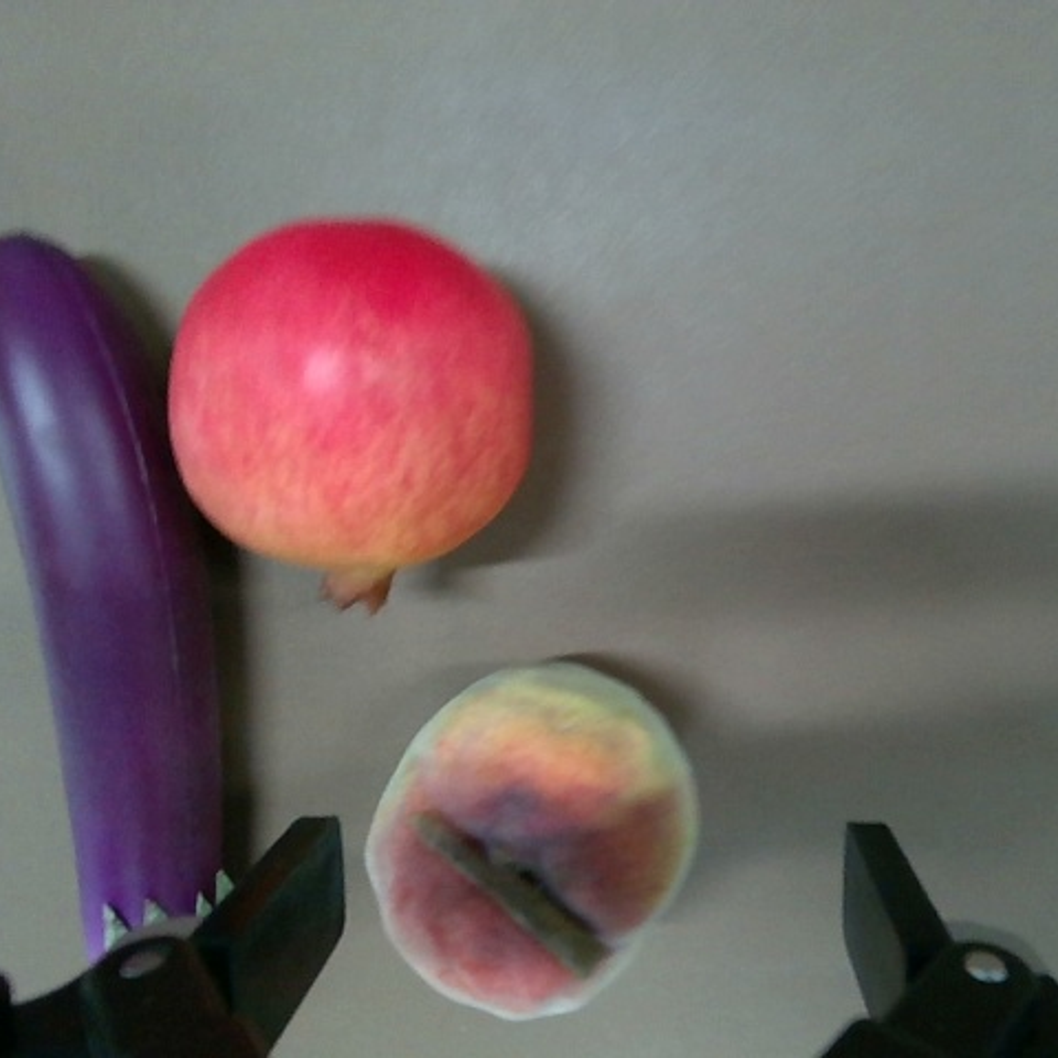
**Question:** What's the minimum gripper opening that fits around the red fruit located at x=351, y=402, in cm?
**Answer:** Close to 7.2 centimetres.

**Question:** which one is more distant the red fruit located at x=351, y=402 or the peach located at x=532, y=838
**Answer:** The peach.

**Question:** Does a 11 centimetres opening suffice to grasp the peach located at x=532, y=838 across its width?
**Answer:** yep

